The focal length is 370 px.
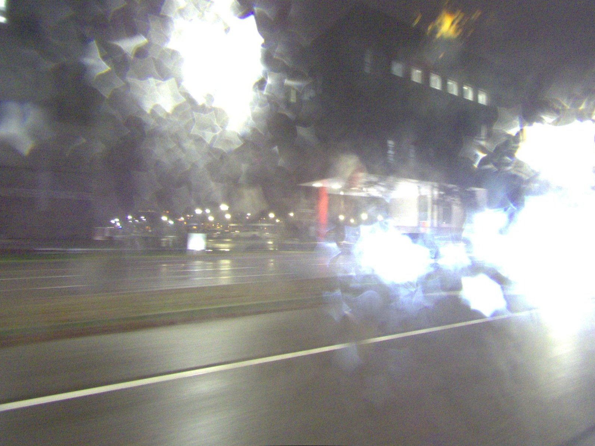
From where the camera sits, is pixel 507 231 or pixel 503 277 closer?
pixel 503 277

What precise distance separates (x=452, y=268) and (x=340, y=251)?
1372 cm

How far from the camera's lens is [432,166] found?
138 feet

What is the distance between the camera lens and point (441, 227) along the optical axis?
43005mm

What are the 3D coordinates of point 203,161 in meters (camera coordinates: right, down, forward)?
(-5.80, -3.65, 22.78)

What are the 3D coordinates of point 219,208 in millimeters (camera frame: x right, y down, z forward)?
(-6346, -1130, 30059)

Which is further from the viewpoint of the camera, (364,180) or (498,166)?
(498,166)

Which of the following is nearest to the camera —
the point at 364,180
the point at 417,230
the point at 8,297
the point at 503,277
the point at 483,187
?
the point at 8,297

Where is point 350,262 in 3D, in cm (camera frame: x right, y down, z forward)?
(220, 160, 1525)

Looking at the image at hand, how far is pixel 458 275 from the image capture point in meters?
9.67

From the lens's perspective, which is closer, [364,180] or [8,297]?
[8,297]

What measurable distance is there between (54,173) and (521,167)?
49164 millimetres

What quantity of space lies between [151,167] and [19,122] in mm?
10258

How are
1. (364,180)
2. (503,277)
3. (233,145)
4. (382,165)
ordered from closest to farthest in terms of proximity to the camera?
(503,277) → (233,145) → (364,180) → (382,165)

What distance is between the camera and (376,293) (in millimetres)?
7705

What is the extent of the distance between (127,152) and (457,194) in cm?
2764

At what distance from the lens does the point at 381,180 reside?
3040 cm

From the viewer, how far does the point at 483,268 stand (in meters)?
11.5

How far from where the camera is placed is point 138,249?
2268cm

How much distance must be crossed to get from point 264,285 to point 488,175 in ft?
160

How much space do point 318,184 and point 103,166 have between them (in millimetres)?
31764

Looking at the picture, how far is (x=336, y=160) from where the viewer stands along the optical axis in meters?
39.4

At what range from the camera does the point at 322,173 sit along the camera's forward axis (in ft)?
137
